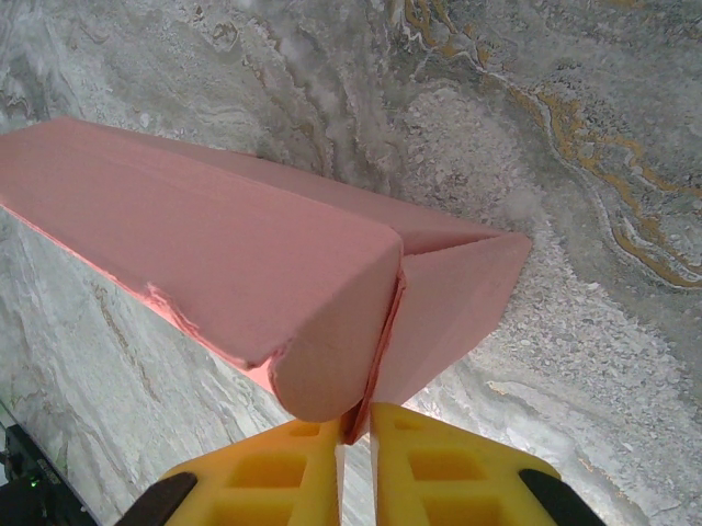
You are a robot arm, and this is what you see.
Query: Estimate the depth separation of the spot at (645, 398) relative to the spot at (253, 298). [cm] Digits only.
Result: 7.8
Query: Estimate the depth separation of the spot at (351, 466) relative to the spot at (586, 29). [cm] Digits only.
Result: 7.4
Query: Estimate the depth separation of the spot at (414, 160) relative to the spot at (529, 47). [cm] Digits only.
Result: 3.0
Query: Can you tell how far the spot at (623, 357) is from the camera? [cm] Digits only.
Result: 15.0
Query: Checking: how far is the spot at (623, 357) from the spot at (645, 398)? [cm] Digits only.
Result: 1.5
